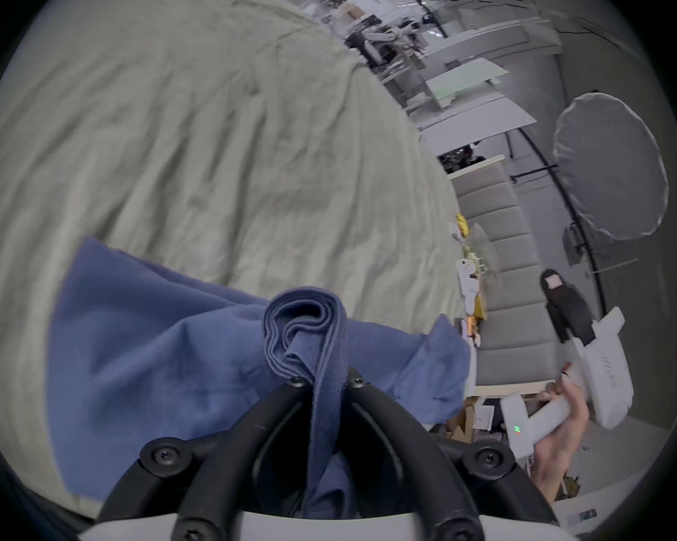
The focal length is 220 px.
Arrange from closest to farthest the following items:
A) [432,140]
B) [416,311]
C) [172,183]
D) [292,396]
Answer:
1. [292,396]
2. [172,183]
3. [416,311]
4. [432,140]

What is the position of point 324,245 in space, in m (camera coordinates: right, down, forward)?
(-0.012, -0.022, 0.191)

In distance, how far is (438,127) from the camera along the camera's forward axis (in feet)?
8.737

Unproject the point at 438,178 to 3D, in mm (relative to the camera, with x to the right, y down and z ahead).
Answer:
(424, -385, 816)

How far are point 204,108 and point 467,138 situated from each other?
10.107ft

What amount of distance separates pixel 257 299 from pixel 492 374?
0.959 m

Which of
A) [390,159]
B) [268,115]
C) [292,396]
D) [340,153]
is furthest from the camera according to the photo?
[390,159]

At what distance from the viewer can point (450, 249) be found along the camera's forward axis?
633 mm

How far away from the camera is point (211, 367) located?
0.091 meters

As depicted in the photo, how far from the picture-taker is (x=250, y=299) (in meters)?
0.125

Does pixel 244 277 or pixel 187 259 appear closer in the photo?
pixel 187 259

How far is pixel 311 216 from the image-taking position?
0.612 feet

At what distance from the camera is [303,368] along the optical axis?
0.101m

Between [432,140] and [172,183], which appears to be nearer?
[172,183]

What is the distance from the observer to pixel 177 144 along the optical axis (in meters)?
0.101

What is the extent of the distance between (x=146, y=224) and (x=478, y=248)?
36.29 inches

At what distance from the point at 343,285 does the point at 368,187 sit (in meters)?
0.160

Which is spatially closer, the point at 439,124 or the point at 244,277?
the point at 244,277

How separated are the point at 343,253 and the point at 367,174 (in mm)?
152

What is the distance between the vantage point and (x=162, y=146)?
3.63 inches

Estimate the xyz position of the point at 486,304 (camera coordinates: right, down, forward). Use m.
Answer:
(0.641, 0.144, 0.808)

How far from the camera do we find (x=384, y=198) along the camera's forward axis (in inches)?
12.57

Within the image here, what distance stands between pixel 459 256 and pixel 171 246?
2.787 ft
